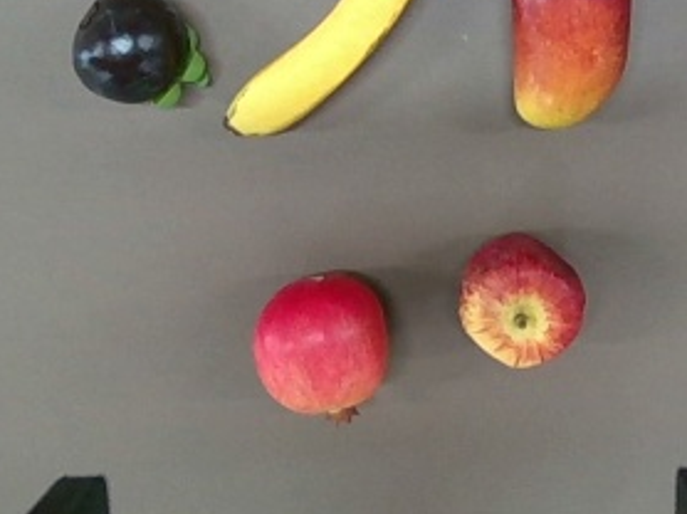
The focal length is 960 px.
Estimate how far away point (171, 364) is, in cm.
59.7
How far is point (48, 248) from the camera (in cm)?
57.9
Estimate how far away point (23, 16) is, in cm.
54.4
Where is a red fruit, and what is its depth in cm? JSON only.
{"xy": [322, 324], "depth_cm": 52.5}
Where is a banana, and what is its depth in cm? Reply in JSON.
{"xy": [317, 65], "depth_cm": 51.1}
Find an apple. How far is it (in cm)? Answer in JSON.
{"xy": [520, 295], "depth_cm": 51.6}
